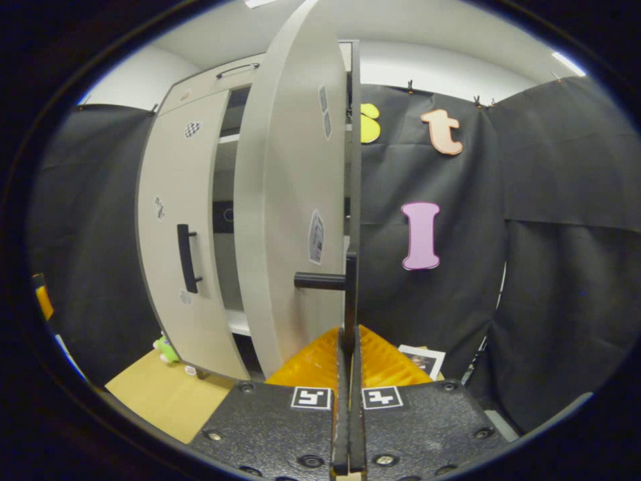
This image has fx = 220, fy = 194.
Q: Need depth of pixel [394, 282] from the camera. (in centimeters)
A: ~85.9 centimeters
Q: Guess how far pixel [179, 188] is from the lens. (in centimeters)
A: ~36.2 centimeters
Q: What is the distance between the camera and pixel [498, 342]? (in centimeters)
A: ~68.2 centimeters
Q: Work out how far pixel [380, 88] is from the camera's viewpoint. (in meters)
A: ~0.799 meters
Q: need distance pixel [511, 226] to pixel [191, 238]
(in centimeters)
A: ~115.6 centimeters
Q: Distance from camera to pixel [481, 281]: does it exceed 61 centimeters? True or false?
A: true
